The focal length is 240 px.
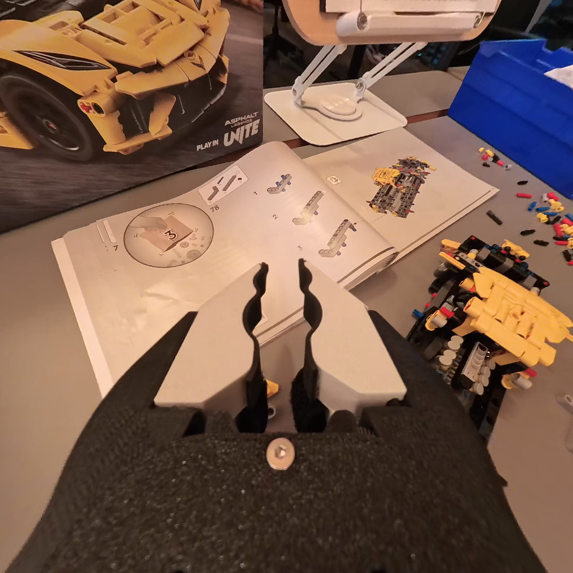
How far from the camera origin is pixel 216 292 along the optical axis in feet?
0.717

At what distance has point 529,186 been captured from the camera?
1.255 feet

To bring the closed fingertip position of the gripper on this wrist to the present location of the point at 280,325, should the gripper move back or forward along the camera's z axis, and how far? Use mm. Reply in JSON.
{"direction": "forward", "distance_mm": 57}

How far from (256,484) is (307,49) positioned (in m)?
3.078

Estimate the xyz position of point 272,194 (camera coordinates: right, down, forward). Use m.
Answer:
(-0.014, -0.098, 0.255)

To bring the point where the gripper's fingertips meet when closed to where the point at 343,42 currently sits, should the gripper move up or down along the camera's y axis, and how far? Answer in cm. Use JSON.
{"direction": "up", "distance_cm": 25.1}

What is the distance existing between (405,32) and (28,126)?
0.383 meters

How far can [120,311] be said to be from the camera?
0.199 metres

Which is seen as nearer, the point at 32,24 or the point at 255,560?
the point at 255,560

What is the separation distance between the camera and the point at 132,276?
21.6 cm

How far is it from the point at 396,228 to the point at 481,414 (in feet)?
0.654

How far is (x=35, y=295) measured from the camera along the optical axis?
19.8 centimetres

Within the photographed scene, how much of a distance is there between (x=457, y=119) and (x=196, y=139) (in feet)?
1.625

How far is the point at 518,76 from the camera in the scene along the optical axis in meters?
0.369

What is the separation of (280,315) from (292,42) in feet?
9.164

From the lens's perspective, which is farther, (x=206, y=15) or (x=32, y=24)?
(x=206, y=15)

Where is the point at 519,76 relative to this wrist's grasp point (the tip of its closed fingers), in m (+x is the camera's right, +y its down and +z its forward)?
(0.357, -0.307, 0.215)

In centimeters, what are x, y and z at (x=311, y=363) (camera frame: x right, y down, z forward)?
(0.8, 2.4, 7.5)

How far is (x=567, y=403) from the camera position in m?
0.204

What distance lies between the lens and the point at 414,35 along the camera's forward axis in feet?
0.954

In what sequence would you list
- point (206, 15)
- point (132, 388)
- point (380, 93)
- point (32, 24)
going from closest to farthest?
1. point (132, 388)
2. point (32, 24)
3. point (206, 15)
4. point (380, 93)

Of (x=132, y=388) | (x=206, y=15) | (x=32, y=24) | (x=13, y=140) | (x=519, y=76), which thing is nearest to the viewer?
(x=132, y=388)

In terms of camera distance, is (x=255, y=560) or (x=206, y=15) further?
(x=206, y=15)

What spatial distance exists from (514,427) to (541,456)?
0.023 meters

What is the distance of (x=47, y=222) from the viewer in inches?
9.23

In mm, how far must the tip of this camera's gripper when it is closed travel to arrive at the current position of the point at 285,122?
338

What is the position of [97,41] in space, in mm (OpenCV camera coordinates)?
(-142, -184, 180)
